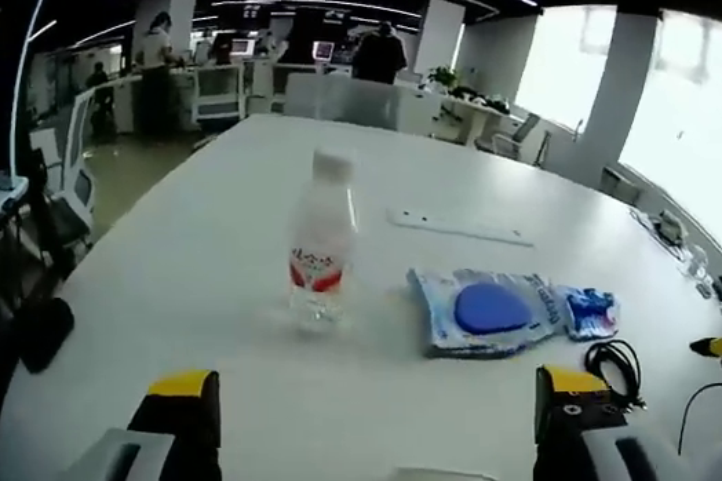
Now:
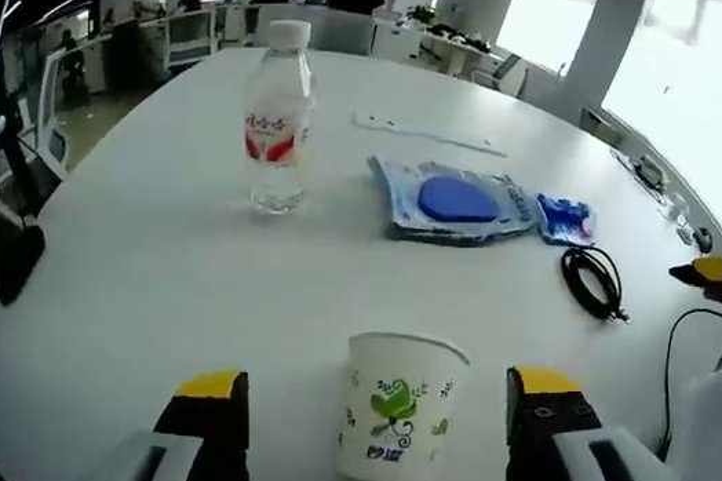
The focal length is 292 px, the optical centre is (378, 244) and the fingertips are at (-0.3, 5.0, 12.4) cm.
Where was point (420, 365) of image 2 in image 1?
out of view
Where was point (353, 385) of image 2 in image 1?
out of view
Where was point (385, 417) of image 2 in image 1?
out of view
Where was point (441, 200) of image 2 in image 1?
[476, 312]
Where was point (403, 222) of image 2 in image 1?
[441, 343]
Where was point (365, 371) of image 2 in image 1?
out of view
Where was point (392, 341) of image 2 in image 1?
[435, 476]
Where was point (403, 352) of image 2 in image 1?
out of view
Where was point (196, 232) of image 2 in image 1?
[237, 341]
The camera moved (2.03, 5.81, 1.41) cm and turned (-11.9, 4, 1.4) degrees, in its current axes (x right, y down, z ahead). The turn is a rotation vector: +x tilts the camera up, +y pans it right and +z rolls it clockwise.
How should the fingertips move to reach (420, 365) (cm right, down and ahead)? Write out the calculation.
In image 1: out of view, so can't triangulate
Depth by eye ≈ 13.5 cm
Right of the camera ≈ 2.1 cm
Down from the camera ≈ 6.0 cm
Offset = (right, down, depth) − fingertips = (2.1, 6.0, 13.5) − (-0.3, 5.0, 12.4) = (2.4, 1.0, 1.1) cm
Between the fingers? maybe
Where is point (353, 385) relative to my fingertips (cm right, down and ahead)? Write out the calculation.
In image 1: out of view, so can't triangulate
Depth by eye ≈ 13.8 cm
Right of the camera ≈ -1.3 cm
Down from the camera ≈ 7.3 cm
Offset = (right, down, depth) − fingertips = (-1.3, 7.3, 13.8) − (-0.3, 5.0, 12.4) = (-1.0, 2.3, 1.4) cm
Between the fingers? no
